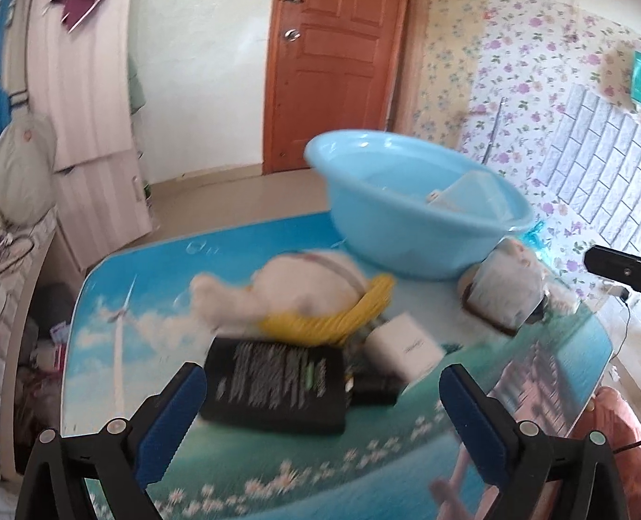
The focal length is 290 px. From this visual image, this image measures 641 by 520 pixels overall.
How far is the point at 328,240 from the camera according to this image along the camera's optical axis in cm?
31.3

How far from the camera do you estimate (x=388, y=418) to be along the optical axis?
0.162 m

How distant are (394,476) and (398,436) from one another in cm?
2.8

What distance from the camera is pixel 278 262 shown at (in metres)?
0.176

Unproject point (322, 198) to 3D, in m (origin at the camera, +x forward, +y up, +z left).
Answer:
(1.557, 0.341, -0.010)

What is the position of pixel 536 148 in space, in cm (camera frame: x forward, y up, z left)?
(106.2, 59.0, -107.1)

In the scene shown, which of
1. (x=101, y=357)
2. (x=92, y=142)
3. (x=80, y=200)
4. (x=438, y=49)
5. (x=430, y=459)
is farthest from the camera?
(x=438, y=49)

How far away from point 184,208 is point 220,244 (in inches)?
49.52

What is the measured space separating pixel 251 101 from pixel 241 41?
0.367 metres

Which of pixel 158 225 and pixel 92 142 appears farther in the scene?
pixel 158 225

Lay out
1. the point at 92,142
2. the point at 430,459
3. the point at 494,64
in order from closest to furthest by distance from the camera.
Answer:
the point at 430,459, the point at 92,142, the point at 494,64

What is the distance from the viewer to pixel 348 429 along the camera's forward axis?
6.10 inches

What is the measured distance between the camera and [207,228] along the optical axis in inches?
49.20

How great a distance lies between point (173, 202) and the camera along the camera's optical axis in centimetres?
140.9

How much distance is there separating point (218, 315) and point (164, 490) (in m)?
0.115

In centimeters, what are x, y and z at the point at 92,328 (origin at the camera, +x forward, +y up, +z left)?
(18.9, -5.6, 20.2)

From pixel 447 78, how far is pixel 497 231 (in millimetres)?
1759

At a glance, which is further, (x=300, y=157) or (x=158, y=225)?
(x=300, y=157)

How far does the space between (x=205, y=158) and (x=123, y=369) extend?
156.7 cm

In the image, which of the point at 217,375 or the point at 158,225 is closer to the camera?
the point at 217,375

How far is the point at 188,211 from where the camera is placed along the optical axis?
135.1cm

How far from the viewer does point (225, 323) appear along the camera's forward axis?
0.477 ft

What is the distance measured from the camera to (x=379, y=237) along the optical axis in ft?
0.806
